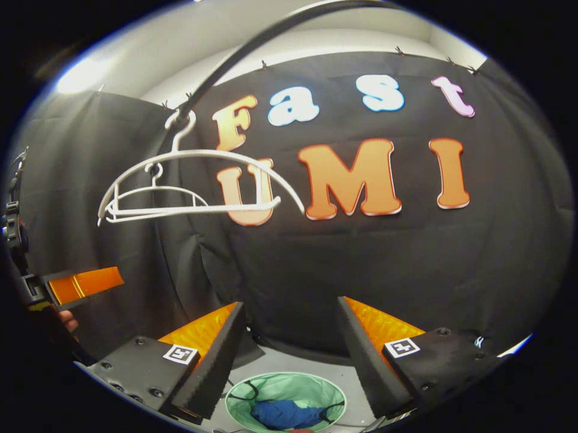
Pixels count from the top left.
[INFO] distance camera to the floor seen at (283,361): 895 millimetres
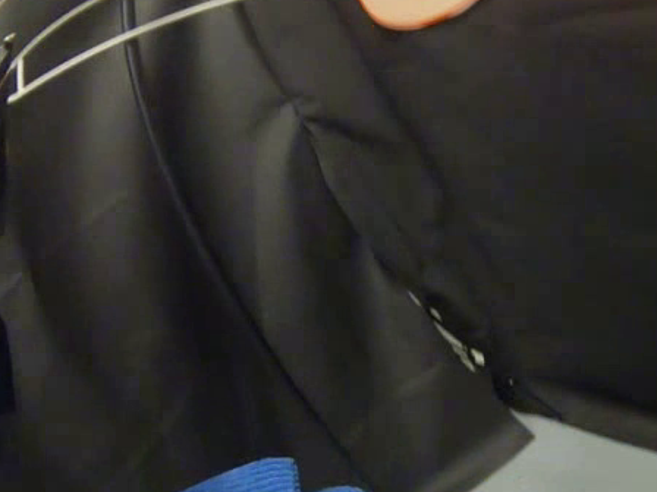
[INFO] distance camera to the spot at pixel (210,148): 1054 millimetres
